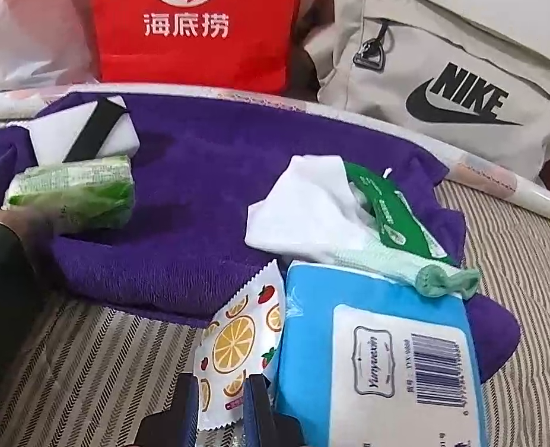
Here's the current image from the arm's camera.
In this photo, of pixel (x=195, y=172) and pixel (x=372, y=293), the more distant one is pixel (x=195, y=172).
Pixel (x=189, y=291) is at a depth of 17.1 cm.
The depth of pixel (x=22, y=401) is 13.6 cm.
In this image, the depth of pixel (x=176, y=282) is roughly 16.9 cm.
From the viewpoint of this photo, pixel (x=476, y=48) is 33.1 cm away.
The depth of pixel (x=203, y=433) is 14.6 cm.
